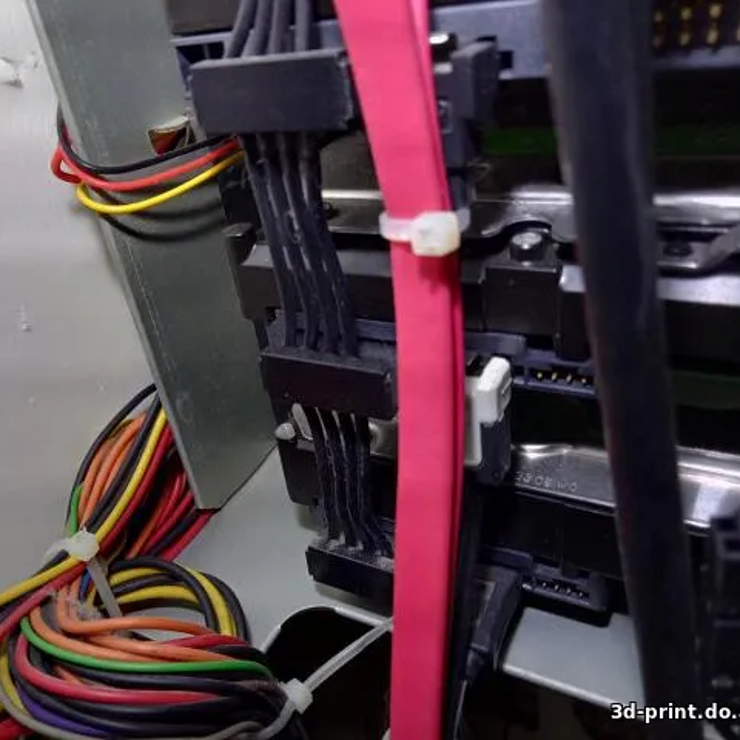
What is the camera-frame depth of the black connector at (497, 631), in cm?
14.2
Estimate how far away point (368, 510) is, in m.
0.141
